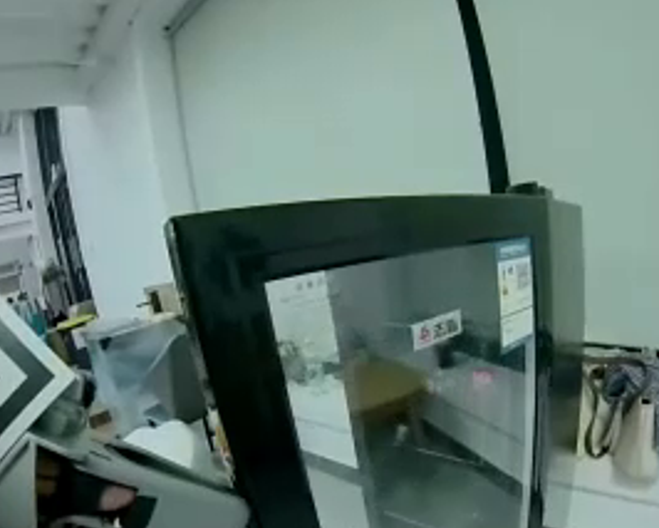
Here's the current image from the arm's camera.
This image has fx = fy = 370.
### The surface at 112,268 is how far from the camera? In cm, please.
around 300 centimetres

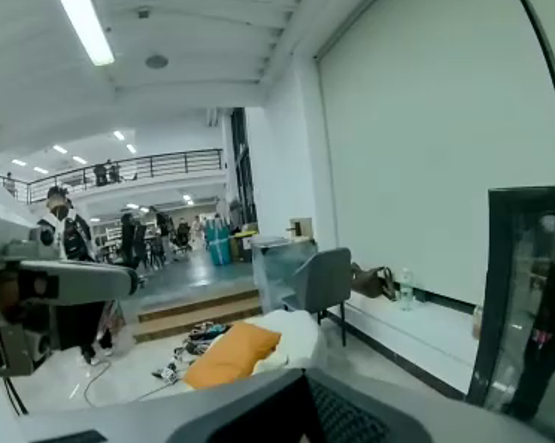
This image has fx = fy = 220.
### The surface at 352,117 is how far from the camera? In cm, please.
around 168 centimetres

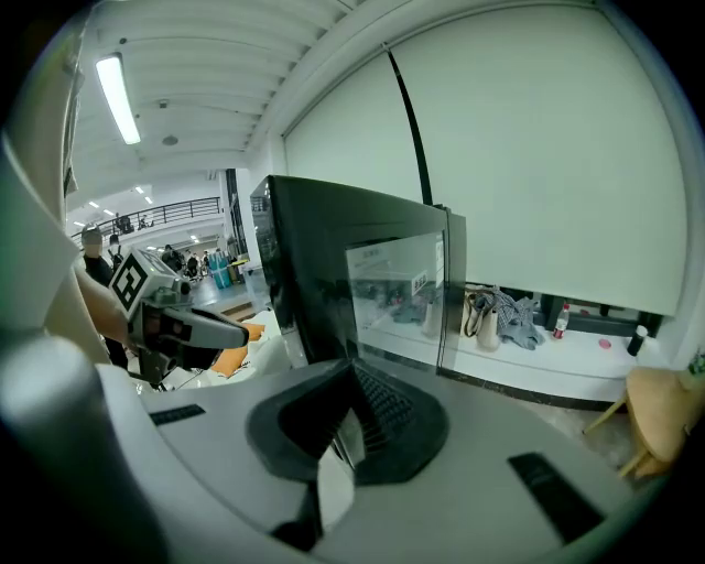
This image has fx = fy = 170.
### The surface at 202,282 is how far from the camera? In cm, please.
around 424 centimetres

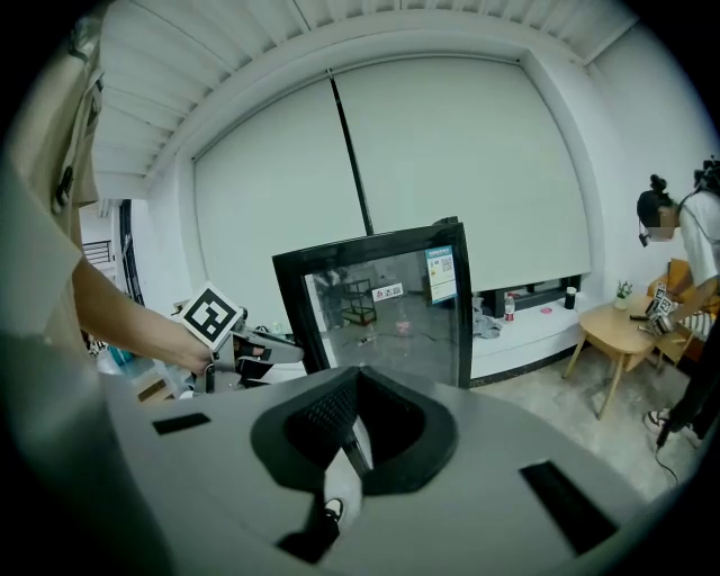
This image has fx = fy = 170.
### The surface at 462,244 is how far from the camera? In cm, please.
around 32 centimetres

